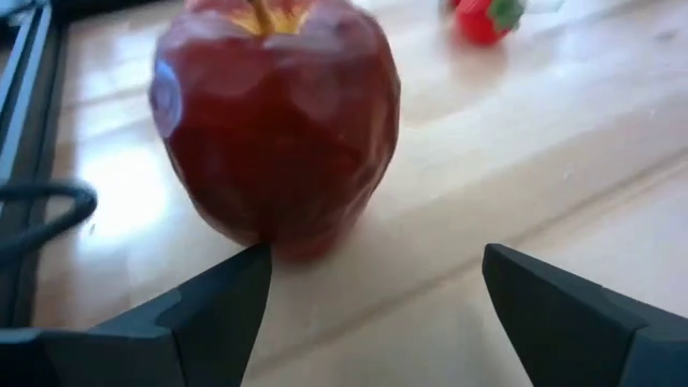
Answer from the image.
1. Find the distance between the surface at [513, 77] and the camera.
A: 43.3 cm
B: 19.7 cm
B
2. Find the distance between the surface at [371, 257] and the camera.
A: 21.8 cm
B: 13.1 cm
B
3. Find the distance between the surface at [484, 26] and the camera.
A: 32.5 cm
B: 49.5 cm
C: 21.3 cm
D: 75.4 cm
C
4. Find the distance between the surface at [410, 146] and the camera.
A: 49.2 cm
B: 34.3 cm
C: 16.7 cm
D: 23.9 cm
C
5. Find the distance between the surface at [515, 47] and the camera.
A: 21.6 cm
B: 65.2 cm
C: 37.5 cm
A
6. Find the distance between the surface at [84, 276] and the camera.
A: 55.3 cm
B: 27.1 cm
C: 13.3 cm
C
